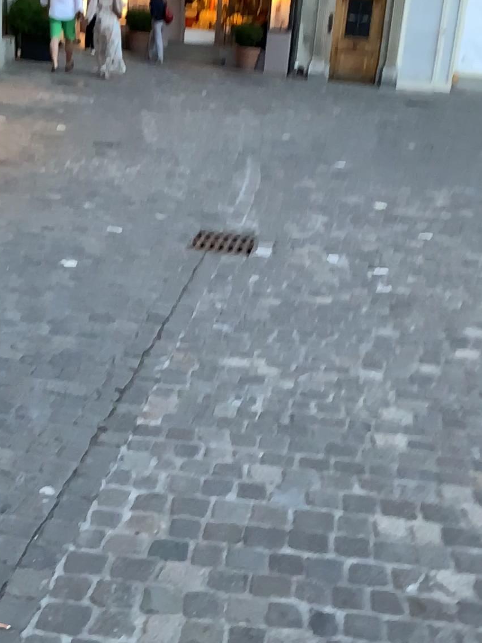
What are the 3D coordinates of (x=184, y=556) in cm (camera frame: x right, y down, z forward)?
(-14, 58, 227)

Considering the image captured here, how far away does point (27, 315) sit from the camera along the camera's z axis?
12.2ft

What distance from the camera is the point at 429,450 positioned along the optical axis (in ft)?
9.33

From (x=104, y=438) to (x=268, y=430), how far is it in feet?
1.76

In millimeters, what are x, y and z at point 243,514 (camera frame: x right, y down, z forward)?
(5, 522, 2473)

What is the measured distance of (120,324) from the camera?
3782 mm

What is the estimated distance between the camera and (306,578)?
2211mm

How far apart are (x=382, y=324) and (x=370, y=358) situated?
1.28ft

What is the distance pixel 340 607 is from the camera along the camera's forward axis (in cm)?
211

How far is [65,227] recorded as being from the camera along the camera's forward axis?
15.5 ft

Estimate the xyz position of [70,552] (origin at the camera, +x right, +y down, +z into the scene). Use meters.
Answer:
(-0.42, 0.57, 2.24)

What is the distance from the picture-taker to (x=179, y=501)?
2.52 meters

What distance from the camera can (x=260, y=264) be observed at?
4629 millimetres

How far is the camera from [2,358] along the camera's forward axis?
10.8 feet
